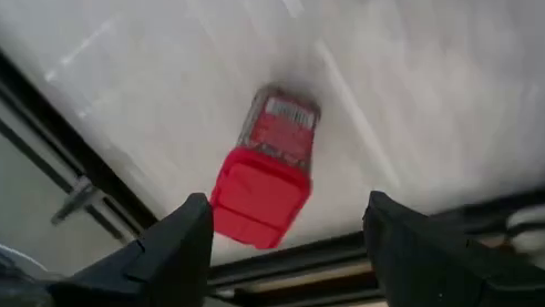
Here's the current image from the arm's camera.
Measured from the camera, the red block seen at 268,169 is 0.166 m away.
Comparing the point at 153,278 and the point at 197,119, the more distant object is the point at 197,119.
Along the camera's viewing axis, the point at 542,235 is 0.248 m out.
